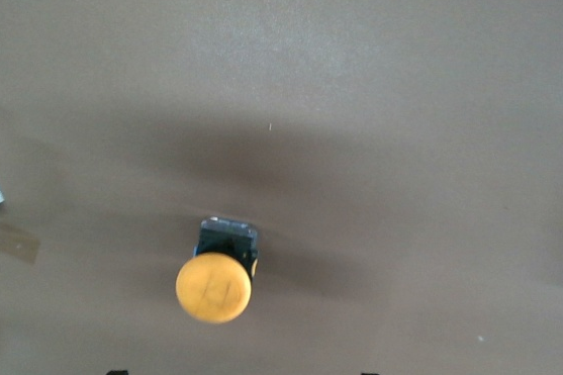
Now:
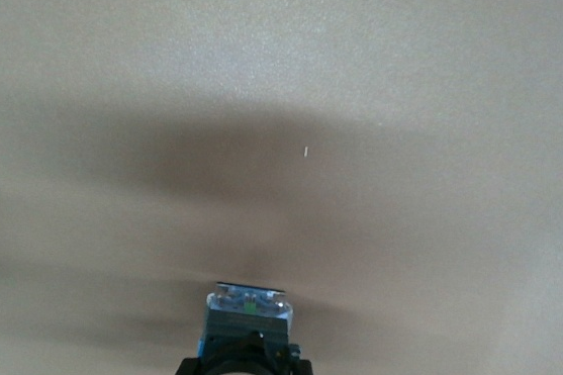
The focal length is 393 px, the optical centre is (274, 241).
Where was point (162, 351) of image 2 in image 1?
[171, 266]
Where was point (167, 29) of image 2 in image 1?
[180, 52]
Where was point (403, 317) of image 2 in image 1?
[335, 246]
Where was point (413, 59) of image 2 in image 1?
[335, 72]
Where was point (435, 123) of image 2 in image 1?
[351, 114]
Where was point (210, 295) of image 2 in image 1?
[203, 222]
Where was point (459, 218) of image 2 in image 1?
[370, 178]
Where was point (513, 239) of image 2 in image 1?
[408, 193]
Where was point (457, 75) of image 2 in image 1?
[364, 83]
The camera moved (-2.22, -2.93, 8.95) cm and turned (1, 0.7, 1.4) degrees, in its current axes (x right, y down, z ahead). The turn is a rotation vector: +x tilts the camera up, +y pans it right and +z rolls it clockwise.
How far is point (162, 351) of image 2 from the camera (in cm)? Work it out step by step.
Same point in image 1: (171, 266)
Lens distortion: small
Corrected for the turn = (171, 266) rotated by (-1, -0.7, -1.4) degrees = (166, 276)
Shift in y = 276 − 351 = -75 px
Pixels from centre = 276 − 241 = 35 px
Depth = (focal length × move down − pixels from centre × move ahead) / shift = (393 × (-2.93) − 35 × 8.95) / (-75) = (-1151.49 − 313.25) / (-75) = -1464.74 / (-75) = 19.5 cm
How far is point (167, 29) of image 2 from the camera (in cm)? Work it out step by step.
Same point in image 1: (180, 52)
Lens distortion: small
Corrected for the turn = (180, 52) rotated by (-1, -0.7, -1.4) degrees = (171, 62)
Shift in y = 62 − 29 = 33 px
Pixels from centre = 62 − 241 = -179 px
Depth = (focal length × move down − pixels from centre × move ahead) / shift = (393 × (-2.93) − (-179) × 8.95) / 33 = (-1151.49 − (-1602.05)) / 33 = 450.56 / 33 = 13.7 cm
